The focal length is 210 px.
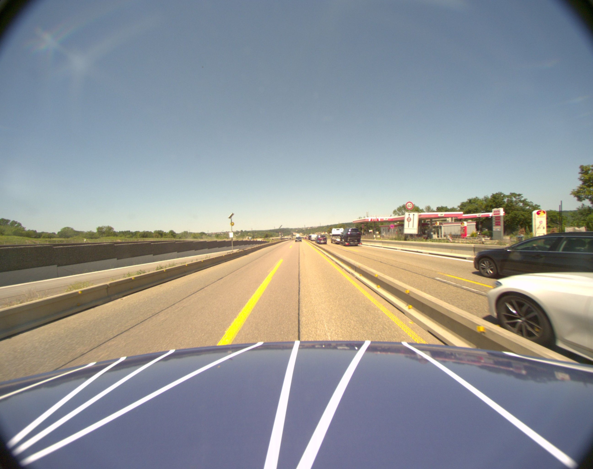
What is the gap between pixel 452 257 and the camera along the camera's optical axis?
12.2m

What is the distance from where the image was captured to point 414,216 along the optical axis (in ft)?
62.3

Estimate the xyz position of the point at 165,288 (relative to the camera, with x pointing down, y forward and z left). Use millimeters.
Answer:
(1862, 7541, 4769)

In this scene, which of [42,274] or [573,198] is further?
[42,274]

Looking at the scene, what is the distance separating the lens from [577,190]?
2125 centimetres

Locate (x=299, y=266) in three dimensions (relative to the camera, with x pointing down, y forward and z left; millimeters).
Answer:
(1541, 10697, -86)

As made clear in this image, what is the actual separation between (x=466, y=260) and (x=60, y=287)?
3407cm

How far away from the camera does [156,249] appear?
5349cm

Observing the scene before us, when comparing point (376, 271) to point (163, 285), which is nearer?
point (163, 285)

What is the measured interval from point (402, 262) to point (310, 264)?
5.21 meters

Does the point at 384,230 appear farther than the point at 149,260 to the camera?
Yes

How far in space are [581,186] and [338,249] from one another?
25124mm

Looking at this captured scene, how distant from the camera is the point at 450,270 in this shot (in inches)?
346

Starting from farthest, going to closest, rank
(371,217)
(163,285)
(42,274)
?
1. (371,217)
2. (42,274)
3. (163,285)

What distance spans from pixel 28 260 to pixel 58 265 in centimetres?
337

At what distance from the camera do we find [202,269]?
10.7 m

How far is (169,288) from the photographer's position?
24.4ft

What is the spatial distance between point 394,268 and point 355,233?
52.3 feet

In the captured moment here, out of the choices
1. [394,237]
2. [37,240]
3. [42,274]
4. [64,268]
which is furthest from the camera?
[37,240]

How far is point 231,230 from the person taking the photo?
56.5 ft

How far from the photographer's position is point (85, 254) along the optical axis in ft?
118

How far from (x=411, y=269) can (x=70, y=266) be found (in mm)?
48024

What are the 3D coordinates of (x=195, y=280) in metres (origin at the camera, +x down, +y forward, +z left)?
(1.81, 8.72, 4.29)
